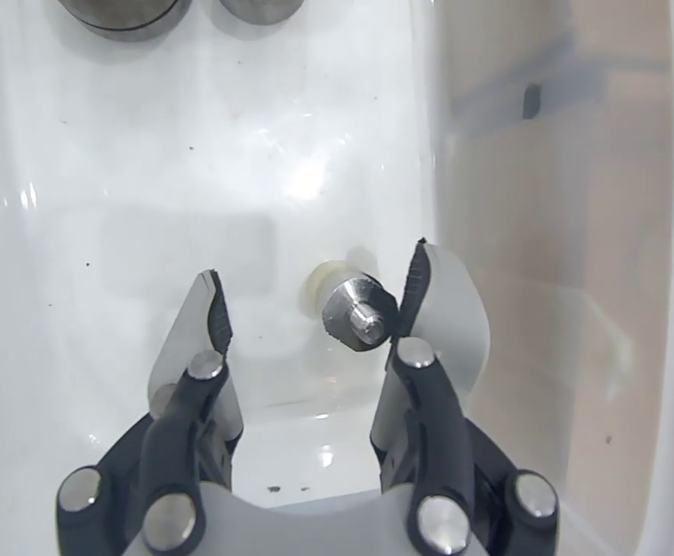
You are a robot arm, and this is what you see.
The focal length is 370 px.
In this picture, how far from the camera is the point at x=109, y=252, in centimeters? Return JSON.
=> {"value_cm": 14.3}
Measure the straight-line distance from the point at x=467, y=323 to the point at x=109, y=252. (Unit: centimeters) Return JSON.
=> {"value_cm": 13.7}
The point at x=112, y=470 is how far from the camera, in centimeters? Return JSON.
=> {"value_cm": 7.1}
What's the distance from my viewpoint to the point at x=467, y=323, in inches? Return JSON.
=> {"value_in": 3.9}
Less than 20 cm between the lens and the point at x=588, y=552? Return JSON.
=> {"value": true}
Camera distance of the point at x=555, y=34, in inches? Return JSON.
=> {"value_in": 3.6}
